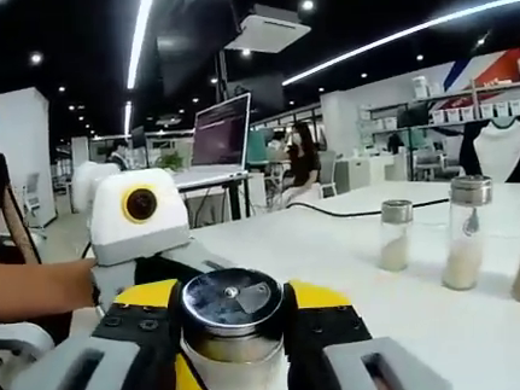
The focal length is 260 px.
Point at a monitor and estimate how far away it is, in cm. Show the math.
Position in the image: (223, 123)
Opposite edges: (218, 164), (223, 102)
Apparent size = √((223 - 218)² + (164 - 102)²) = 62 px
Real size ≈ 21.8 cm
Distance = focal length × real size / apparent size = 260 × 21.8 / 62 = 91.4 cm
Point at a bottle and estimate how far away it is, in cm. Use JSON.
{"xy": [397, 210], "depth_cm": 27.0}
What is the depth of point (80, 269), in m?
0.236
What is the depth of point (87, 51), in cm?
326.4
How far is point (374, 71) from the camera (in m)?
4.844
